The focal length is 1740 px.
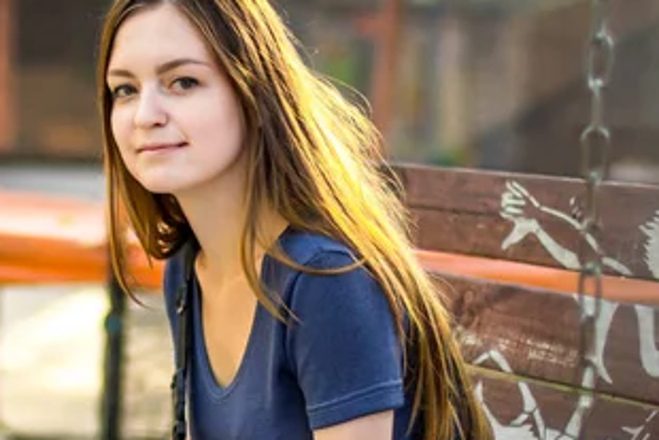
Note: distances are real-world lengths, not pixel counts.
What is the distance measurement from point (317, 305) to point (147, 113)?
335 mm

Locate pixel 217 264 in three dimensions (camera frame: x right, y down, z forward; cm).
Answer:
(-14, 6, 218)

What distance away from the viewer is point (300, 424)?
204 centimetres

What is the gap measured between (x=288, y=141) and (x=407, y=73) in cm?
942

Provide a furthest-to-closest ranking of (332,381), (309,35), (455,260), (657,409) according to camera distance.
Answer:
(309,35)
(455,260)
(657,409)
(332,381)

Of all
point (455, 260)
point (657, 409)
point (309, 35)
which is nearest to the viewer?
point (657, 409)

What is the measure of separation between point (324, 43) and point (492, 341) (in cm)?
846

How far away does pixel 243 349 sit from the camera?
2.11m

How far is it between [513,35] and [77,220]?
6.60 m

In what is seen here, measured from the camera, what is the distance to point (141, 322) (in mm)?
6175

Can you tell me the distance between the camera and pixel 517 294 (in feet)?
9.27

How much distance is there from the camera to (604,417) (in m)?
2.68

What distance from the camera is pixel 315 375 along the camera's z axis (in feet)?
6.46

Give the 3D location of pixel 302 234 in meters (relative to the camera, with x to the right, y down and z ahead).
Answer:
(-0.03, 0.02, 2.06)

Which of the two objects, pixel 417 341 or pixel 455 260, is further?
pixel 455 260

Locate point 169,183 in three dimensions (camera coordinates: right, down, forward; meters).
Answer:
(-0.20, -0.04, 2.12)

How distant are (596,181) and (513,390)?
33.5 inches

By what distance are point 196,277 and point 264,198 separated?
0.65ft

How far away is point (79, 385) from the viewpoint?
7971 millimetres

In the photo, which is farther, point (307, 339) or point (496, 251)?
point (496, 251)

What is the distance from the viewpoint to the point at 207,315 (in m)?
2.19

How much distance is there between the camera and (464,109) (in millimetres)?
11466
